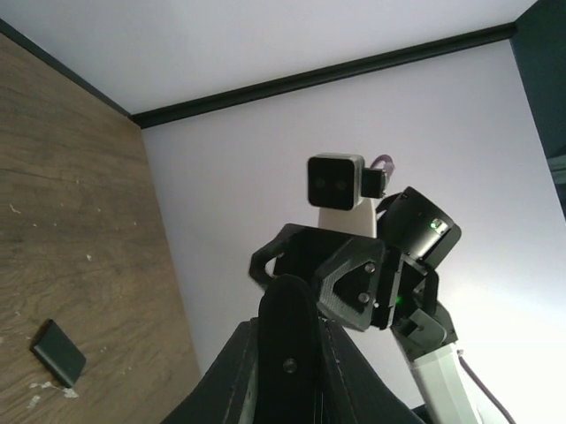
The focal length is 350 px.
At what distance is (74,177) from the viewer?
18.48 inches

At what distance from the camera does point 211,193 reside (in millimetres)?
830

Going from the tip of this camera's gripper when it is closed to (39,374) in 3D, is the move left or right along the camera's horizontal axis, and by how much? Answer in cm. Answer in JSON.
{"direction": "left", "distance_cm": 23.5}

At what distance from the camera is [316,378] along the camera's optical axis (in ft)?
0.203

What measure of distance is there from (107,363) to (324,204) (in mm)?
358

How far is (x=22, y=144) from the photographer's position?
0.382 meters

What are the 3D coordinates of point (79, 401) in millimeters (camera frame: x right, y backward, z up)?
(-222, -367, -200)

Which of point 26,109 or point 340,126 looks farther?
point 340,126

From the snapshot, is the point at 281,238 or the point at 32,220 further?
the point at 32,220

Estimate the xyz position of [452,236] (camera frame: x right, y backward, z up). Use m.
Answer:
(0.159, -0.331, -0.020)

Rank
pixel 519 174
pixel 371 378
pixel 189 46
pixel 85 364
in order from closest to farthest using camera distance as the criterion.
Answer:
pixel 371 378
pixel 85 364
pixel 189 46
pixel 519 174

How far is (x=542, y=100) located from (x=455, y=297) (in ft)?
7.972

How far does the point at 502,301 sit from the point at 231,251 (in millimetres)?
660

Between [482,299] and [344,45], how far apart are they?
669 millimetres

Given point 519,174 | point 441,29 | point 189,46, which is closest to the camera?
point 189,46

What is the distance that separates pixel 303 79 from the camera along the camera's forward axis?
2.725ft

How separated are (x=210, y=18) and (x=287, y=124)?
13.20 inches

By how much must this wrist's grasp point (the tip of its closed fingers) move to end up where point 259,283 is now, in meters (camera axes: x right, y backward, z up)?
(-0.018, -0.128, -0.009)

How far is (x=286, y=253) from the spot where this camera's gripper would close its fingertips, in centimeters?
16.9

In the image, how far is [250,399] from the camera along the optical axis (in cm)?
5.7

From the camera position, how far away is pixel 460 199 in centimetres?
83.6

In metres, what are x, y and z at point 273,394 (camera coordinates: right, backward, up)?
(-0.002, -0.058, -0.030)

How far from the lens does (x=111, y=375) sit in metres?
0.436

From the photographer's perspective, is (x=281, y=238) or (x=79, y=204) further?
(x=79, y=204)

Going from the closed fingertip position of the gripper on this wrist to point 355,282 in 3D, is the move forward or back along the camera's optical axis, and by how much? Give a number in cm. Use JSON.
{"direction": "forward", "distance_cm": 14.4}

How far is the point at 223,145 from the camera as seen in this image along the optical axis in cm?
83.8

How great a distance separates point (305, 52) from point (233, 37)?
18.7 cm
